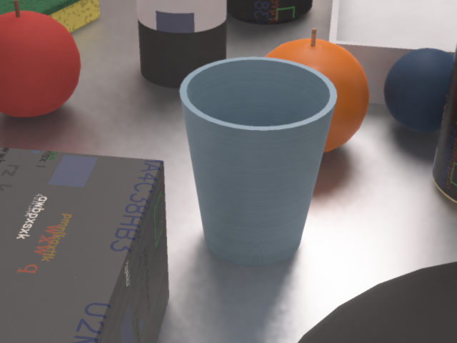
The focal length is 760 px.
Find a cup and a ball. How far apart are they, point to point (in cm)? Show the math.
Cup: pixel (255, 162), depth ≈ 32.0 cm
Ball: pixel (419, 88), depth ≈ 43.7 cm
Difference across the image ≈ 10.7 cm
Depth difference = 43.7 - 32.0 = 11.7 cm
Distance = √(difference across the image² + depth difference²) = √(10.7² + 11.7²) = 15.9 cm
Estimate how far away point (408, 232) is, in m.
0.386
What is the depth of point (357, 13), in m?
0.619
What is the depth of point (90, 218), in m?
0.270
